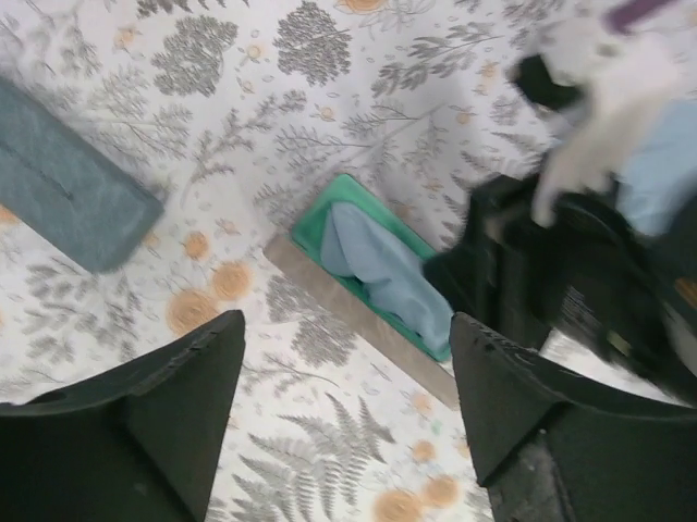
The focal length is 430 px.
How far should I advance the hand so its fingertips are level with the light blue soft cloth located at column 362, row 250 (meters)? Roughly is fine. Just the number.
0.13
